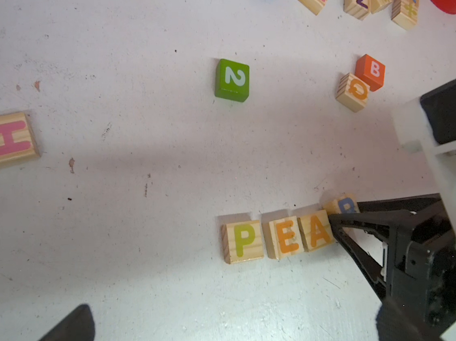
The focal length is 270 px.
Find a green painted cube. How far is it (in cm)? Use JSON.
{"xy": [233, 81], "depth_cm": 24.9}
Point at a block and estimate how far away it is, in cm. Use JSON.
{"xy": [3, 134], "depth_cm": 18.1}
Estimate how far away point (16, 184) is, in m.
0.189
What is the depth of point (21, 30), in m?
0.212
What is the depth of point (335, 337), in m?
0.242
